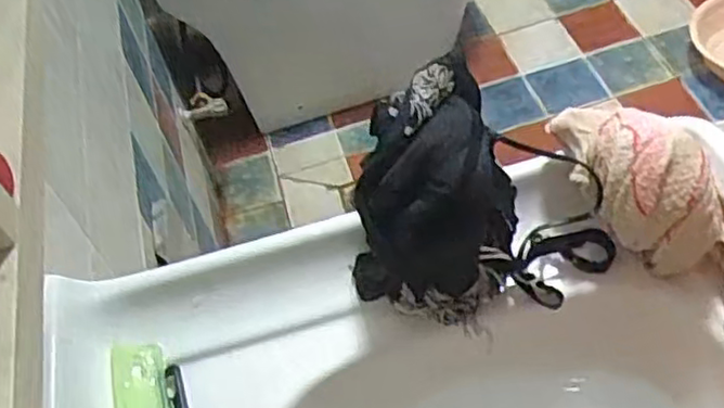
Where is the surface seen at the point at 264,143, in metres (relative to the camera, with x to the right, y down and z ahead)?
(-0.216, -0.134, 1.664)

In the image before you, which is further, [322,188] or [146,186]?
[322,188]

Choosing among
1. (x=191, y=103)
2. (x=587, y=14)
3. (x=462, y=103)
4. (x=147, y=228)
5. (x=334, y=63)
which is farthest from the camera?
(x=587, y=14)

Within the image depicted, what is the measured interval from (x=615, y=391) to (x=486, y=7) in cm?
138.3

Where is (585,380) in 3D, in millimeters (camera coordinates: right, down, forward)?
(145, 114, 484)

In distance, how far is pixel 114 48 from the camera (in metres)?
0.96

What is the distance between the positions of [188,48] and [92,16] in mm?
498

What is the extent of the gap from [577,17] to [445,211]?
1.55 metres

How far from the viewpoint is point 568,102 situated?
182.7cm

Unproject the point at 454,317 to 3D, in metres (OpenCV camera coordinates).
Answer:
(0.055, 0.067, 0.441)

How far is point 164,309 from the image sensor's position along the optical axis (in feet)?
1.61

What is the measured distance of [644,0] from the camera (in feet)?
5.93

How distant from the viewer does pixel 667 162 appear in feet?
1.42

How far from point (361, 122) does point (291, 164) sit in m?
0.20

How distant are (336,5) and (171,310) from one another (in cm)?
108.1

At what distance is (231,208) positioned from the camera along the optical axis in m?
1.56

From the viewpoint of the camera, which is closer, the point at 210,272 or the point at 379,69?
the point at 210,272

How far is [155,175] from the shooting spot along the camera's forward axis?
97.8cm

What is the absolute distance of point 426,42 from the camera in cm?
169.4

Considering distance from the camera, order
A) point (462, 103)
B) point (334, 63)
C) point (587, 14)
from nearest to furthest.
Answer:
point (462, 103)
point (334, 63)
point (587, 14)

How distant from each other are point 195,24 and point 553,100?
0.89m

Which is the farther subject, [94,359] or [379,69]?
[379,69]

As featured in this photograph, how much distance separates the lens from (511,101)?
1.66m
